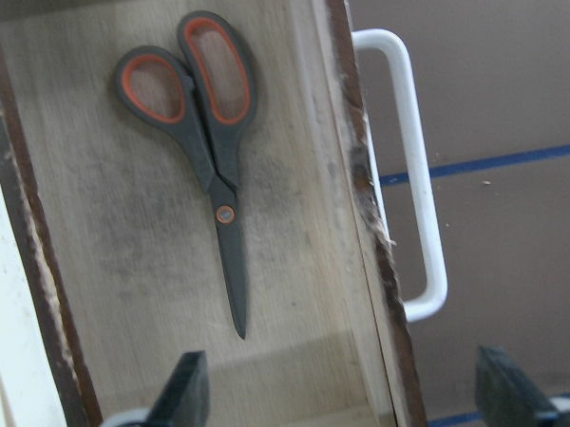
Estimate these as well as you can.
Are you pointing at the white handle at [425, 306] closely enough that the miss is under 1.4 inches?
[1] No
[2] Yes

[1]

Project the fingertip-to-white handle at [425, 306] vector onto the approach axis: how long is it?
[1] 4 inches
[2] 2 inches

[1]

